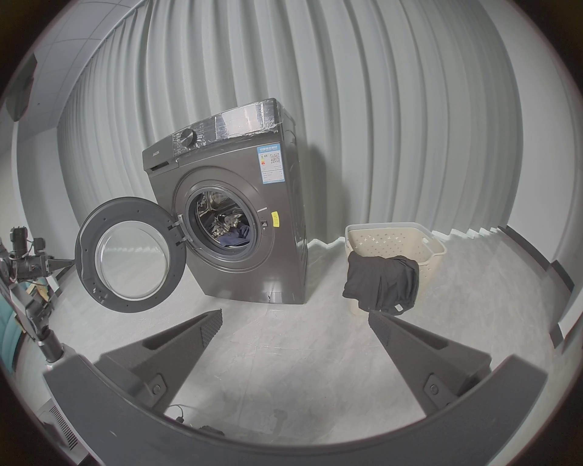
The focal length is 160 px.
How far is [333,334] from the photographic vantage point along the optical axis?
59.0 cm

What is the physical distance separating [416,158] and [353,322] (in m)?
1.030

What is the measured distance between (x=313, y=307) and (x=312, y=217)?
0.609m

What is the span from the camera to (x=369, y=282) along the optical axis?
1.545ft

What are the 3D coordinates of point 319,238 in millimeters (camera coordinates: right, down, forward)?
(210, 41, 1168)

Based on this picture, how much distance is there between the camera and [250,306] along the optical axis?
77.3cm

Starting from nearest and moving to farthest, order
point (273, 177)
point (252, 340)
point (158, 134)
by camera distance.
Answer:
point (273, 177), point (252, 340), point (158, 134)

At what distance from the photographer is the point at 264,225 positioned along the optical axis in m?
0.542

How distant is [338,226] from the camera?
112.6 cm

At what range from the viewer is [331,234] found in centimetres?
112.7

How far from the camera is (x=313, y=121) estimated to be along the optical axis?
79.8cm

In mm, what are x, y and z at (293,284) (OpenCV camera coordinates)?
(6, 225, 664)

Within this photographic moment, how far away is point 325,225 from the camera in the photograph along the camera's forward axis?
1.077 meters

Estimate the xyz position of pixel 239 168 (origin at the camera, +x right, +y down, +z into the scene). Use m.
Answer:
(-0.158, -0.194, 0.446)

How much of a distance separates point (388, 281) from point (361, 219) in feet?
2.181

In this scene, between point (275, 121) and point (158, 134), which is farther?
point (158, 134)

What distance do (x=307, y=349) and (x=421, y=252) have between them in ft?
2.157

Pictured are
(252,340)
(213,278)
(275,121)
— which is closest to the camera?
(275,121)

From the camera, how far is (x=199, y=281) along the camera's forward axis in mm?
771

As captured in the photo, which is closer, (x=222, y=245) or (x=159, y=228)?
(x=159, y=228)

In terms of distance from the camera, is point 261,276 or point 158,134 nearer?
point 261,276

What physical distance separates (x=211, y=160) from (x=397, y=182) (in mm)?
1068

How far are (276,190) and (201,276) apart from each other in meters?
0.622
